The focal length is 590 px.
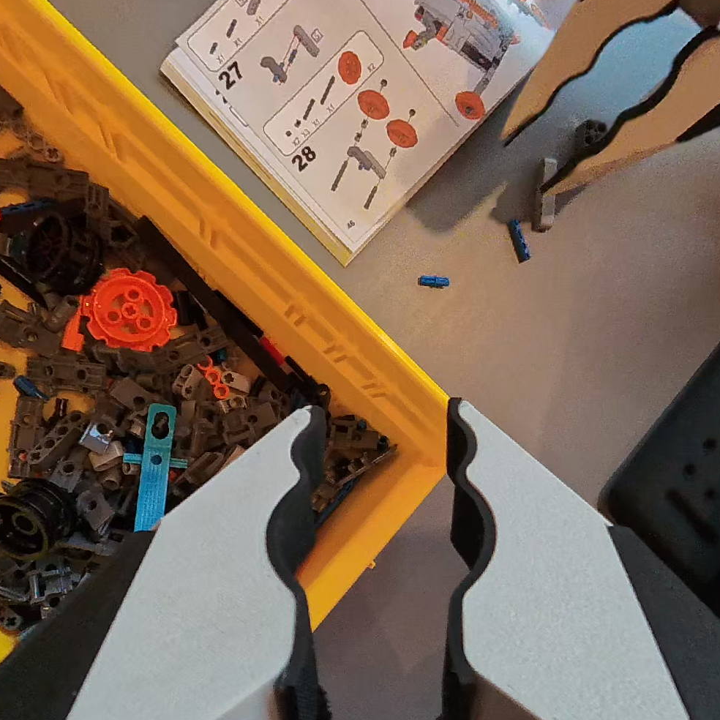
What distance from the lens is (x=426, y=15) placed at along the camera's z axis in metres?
0.33

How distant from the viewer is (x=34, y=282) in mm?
287

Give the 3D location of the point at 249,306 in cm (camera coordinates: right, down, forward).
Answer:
(-5.2, -2.1, 29.5)

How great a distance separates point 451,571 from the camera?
0.33m

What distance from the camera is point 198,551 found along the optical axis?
0.286 ft

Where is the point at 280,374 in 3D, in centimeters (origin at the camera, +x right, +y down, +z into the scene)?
(-3.9, 1.2, 30.5)

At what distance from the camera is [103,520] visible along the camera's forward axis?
0.26 m

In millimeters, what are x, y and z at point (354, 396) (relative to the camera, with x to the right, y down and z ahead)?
(-2, 22, 290)

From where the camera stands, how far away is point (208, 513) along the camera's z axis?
96mm

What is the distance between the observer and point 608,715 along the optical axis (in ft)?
0.19

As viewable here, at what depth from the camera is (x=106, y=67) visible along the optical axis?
0.700 ft

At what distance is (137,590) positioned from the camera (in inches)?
3.16
